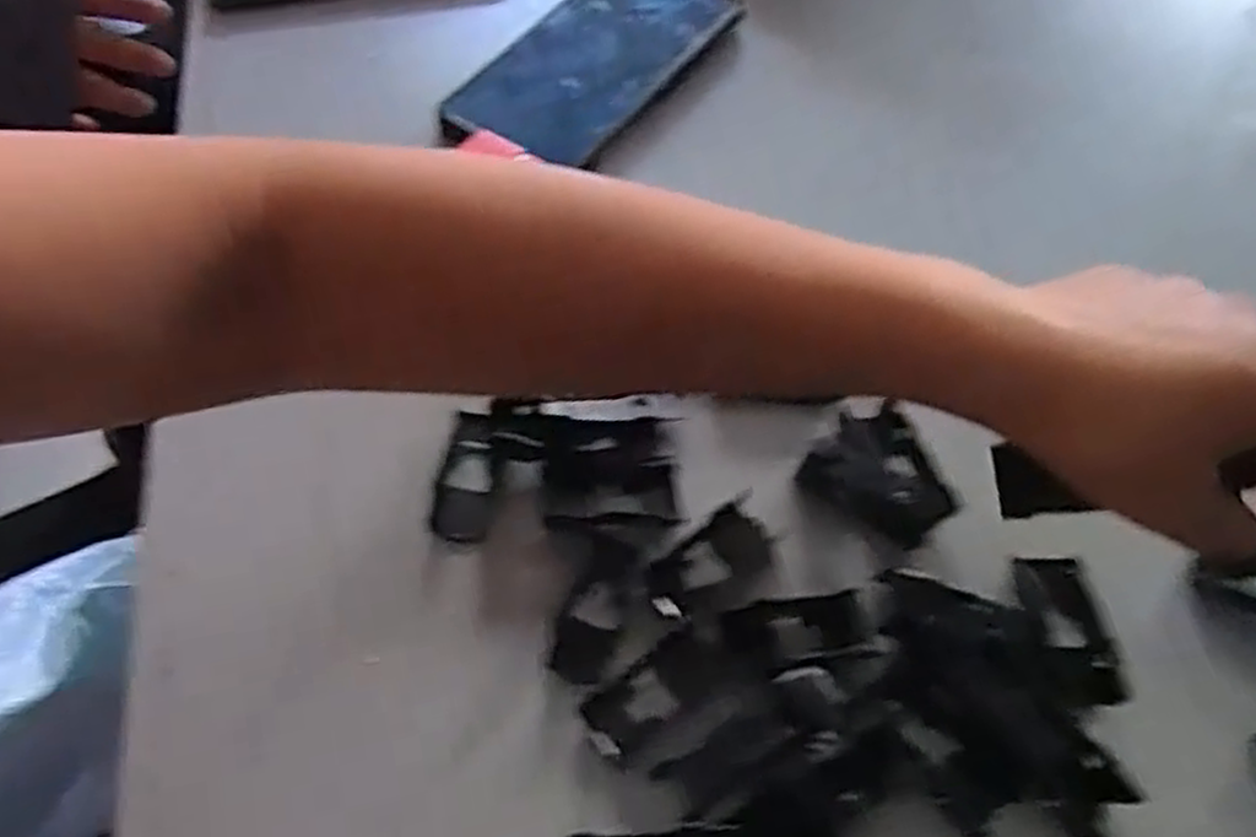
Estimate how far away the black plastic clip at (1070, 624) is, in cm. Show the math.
Endpoints: (1034, 559), (1111, 707)
Physical size ≈ 5.8 cm
Apparent size = √((1111 − 1034)² + (707 − 559)²) = 167 px
Focal length ≈ 960 px
Distance from the camera = focal length × physical size ÷ apparent size = 960 × 5.8 ÷ 167 = 33.3 cm
